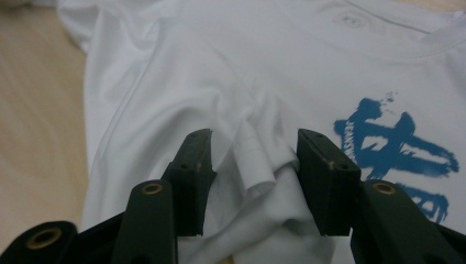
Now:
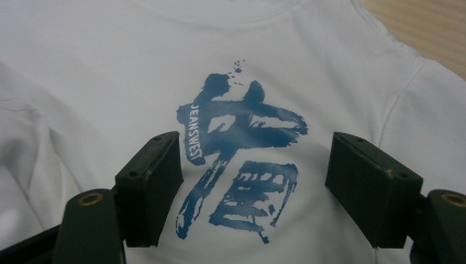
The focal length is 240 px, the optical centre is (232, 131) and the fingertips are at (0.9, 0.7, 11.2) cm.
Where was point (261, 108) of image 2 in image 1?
[411, 139]
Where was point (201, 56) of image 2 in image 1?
[356, 82]
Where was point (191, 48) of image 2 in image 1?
[347, 73]
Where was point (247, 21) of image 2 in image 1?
[399, 57]
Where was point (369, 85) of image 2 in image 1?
out of view
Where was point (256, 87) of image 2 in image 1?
[407, 119]
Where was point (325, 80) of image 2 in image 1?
out of view
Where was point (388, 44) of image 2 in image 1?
out of view
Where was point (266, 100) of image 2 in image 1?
[417, 133]
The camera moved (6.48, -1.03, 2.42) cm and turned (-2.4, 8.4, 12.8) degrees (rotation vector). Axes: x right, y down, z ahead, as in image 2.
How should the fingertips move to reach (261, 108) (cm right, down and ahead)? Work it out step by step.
Same point in image 1: (411, 139)
Lens distortion: small
Corrected for the turn = (411, 139) rotated by (2.4, -8.4, -12.8) degrees = (359, 96)
Disparity in x = 359 - 261 = 98 px
Pixels from centre = 359 - 232 = 127 px
Depth = (focal length * move right - pixels from centre * move ahead) / disparity = (240 * 6.48 - 127 * 2.42) / 98 = (1555.2 - 307.34) / 98 = 1247.86 / 98 = 12.7 cm
Right of the camera = (x - centre x) * depth / focal length = (261 - 232) * 12.7 / 240 = 1.5 cm
Down from the camera = (y - centre y) * depth / focal length = (108 - 131) * 12.7 / 240 = -1.2 cm
From the fingertips = (right, down, depth) - fingertips = (1.5, -1.2, 12.7) - (0.9, 0.7, 11.2) = (0.6, -1.9, 1.5) cm
If I closed now, would that point be between the fingertips? no
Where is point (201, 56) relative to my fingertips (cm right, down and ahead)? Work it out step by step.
Same point in image 1: (356, 82)
Lens distortion: small
Corrected for the turn = (356, 82) rotated by (2.4, -8.4, -12.8) degrees = (302, 53)
Disparity in x = 302 - 201 = 101 px
Pixels from centre = 302 - 232 = 70 px
Depth = (focal length * move right - pixels from centre * move ahead) / disparity = (240 * 6.48 - 70 * 2.42) / 101 = (1555.2 - 169.4) / 101 = 1385.8 / 101 = 13.7 cm
Right of the camera = (x - centre x) * depth / focal length = (201 - 232) * 13.7 / 240 = -1.8 cm
Down from the camera = (y - centre y) * depth / focal length = (56 - 131) * 13.7 / 240 = -4.3 cm
From the fingertips = (right, down, depth) - fingertips = (-1.8, -4.3, 13.7) - (0.9, 0.7, 11.2) = (-2.7, -5.0, 2.5) cm
If I closed now, would that point be between the fingertips? no
